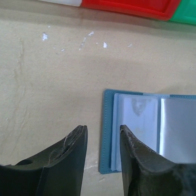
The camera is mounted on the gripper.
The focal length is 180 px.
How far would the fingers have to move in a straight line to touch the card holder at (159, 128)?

It's 12 centimeters.

